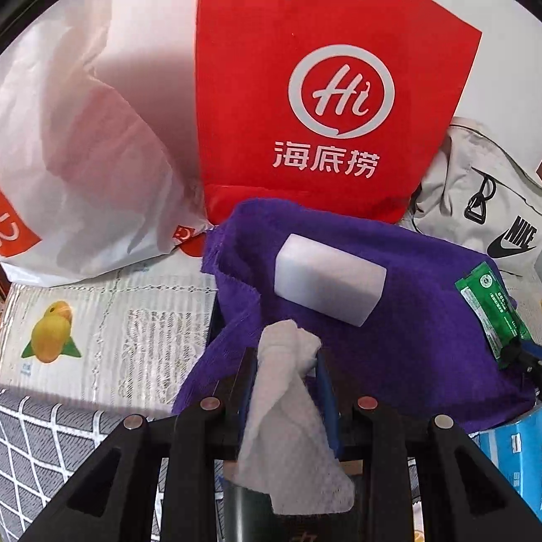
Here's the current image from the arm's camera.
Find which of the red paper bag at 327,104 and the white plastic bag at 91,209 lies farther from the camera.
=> The red paper bag.
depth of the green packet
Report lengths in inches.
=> Approx. 9.8 inches.
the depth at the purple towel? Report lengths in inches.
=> Approx. 8.3 inches.
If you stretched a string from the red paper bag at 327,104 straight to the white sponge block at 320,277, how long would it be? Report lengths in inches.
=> Approx. 5.4 inches.
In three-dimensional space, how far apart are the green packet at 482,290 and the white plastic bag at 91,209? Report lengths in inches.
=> Approx. 15.7 inches.
